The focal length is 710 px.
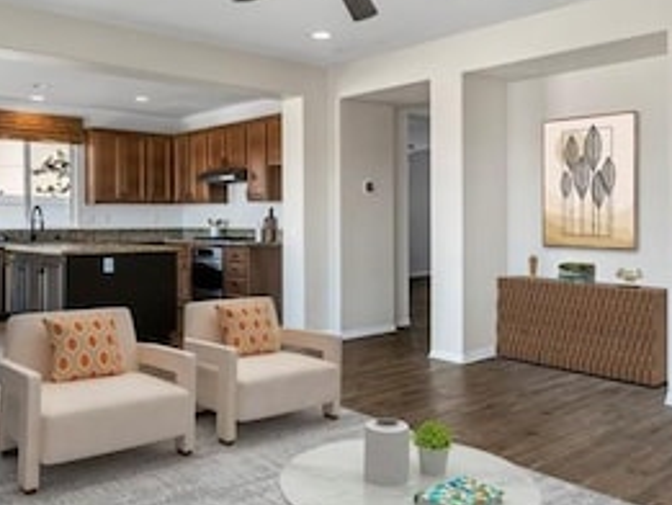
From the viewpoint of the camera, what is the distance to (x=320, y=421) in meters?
4.28

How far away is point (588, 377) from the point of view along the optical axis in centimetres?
528

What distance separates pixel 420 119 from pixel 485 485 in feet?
26.4

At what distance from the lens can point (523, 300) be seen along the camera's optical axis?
575cm

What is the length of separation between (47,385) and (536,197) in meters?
4.27

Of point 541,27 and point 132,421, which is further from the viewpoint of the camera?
point 541,27

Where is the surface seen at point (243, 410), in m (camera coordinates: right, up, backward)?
(-0.49, -0.84, -3.84)

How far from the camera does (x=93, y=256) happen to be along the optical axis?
672cm

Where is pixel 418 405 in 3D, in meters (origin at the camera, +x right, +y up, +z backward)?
(0.53, -0.98, -4.63)

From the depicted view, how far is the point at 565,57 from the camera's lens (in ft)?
16.8

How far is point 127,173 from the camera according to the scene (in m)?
9.42

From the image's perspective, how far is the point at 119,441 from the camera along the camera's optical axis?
3379mm

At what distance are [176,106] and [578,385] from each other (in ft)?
19.4

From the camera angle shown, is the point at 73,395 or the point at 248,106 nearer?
the point at 73,395

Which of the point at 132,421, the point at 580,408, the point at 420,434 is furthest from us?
the point at 580,408

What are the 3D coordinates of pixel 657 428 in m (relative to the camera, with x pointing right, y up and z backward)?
(1.84, -1.00, -4.09)

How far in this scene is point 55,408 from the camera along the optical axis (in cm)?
326

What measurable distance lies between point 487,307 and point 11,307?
514cm

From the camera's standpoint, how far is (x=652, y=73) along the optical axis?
5.31m

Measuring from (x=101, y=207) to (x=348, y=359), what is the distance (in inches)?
195

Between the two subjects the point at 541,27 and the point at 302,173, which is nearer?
the point at 541,27

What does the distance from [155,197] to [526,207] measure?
5444mm

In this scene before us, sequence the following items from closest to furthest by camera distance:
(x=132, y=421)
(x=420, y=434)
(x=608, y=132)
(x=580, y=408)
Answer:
(x=420, y=434), (x=132, y=421), (x=580, y=408), (x=608, y=132)
